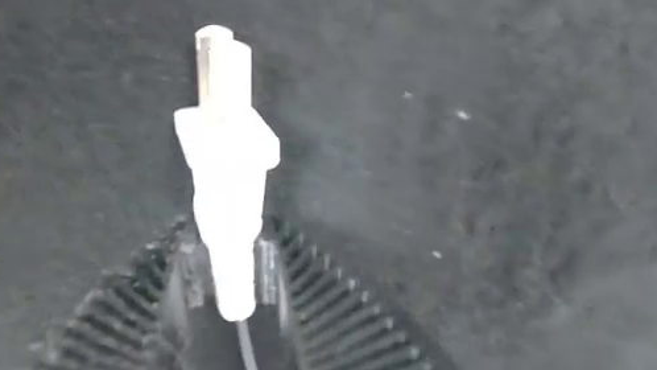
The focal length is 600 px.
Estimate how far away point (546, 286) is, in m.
0.134
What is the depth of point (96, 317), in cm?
9.4
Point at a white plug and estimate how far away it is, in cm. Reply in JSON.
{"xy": [230, 148], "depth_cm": 10.8}
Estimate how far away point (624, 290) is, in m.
0.136
